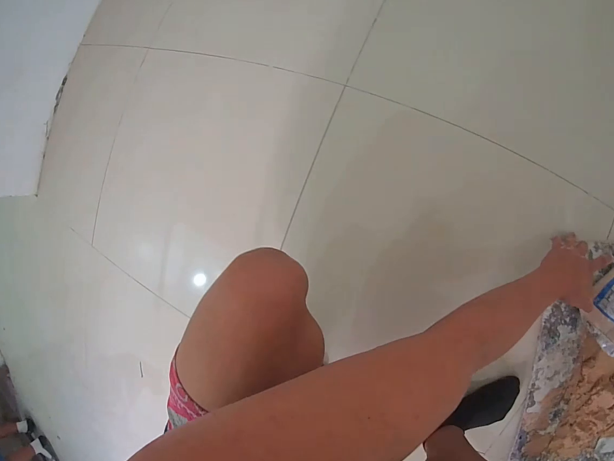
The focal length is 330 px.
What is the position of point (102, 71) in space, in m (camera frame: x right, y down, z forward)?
(-0.661, -0.503, 0.818)

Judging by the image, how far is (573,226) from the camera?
514 mm

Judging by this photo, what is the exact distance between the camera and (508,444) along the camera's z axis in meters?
0.514

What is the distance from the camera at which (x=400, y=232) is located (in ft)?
1.946

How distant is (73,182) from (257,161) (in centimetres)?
68.3

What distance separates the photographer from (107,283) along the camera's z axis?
84.1 cm

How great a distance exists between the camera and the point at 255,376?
28.7 cm

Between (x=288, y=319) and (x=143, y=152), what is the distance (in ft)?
2.157

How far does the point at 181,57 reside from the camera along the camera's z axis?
2.336ft

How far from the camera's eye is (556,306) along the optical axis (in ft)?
1.579

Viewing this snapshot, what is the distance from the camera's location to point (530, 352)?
500 millimetres

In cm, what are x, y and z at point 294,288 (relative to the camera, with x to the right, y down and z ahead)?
(-1.4, 6.1, 34.9)

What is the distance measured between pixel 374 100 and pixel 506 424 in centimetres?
72.5

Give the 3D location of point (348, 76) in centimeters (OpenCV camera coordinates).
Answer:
(7.4, -29.9, 59.1)

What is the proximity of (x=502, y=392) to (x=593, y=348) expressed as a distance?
0.730 feet

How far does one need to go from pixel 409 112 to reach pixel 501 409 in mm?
611

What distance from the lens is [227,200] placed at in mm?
700

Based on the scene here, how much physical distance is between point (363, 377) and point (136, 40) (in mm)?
1019
